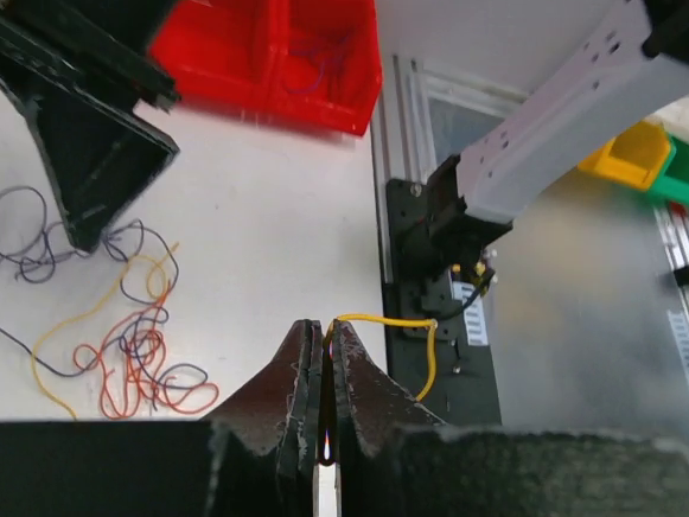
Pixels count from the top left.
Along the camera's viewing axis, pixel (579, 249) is 0.729 m out.
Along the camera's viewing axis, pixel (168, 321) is 0.453 m out.
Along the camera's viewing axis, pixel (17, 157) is 0.455 m out.
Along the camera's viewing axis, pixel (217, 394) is 0.446 m out.
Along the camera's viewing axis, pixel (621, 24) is 0.330 m out.
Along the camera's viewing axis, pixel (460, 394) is 0.551 m out.
